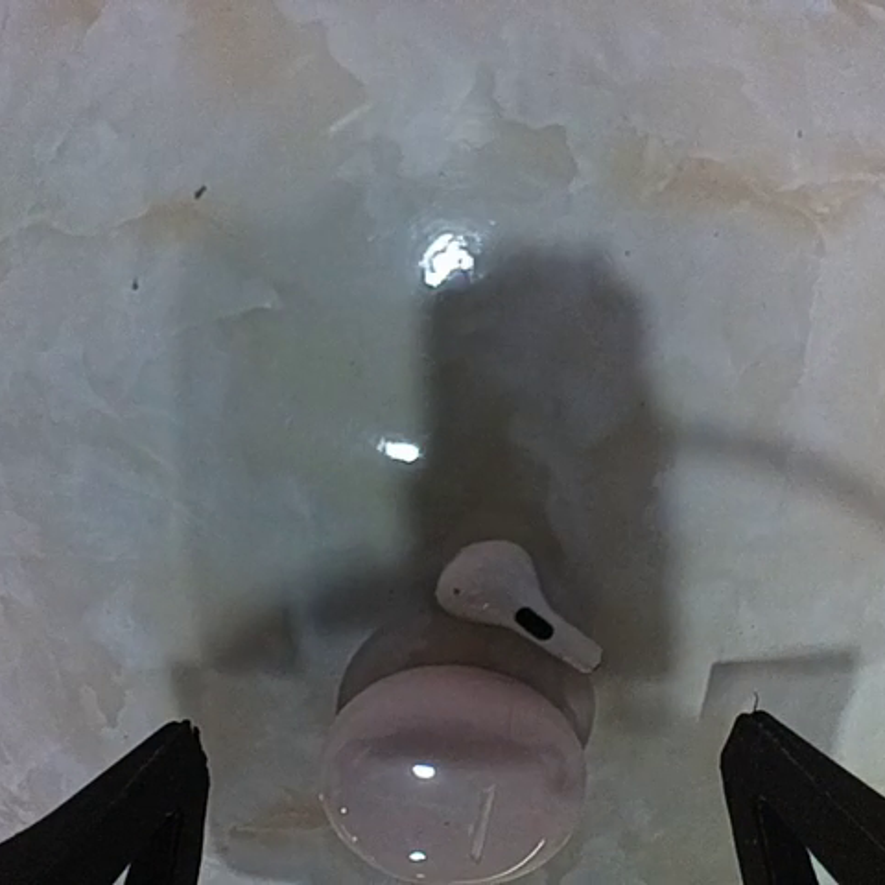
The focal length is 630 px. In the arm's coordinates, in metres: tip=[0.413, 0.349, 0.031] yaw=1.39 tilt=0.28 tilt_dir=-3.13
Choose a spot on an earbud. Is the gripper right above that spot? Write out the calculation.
Earbud: pixel (489, 585)
Where the gripper would land: (465, 758)
Error right in the picture ≈ 0.004 m
Error up in the picture ≈ 0.028 m
Picture right, in the arm's axes = (cos(yaw), sin(yaw)) = (cos(1.39), sin(1.39)) = (0.180, 0.984)
Picture up, in the arm's axes = (-sin(yaw), cos(yaw)) = (-0.984, 0.180)
Move = error right * picture right + error up * picture up = 0.004 * (0.180, 0.984) + 0.028 * (-0.984, 0.180) = (-0.027, 0.009) m
New position = tip + move = (0.413, 0.349) + (-0.027, 0.009) = (0.386, 0.358) m
Distance to move = sqrt((-0.027)^2 + 0.009^2) = 0.028 m
Lined up (within 0.02 m)? 0.028 >= 0.02, so no
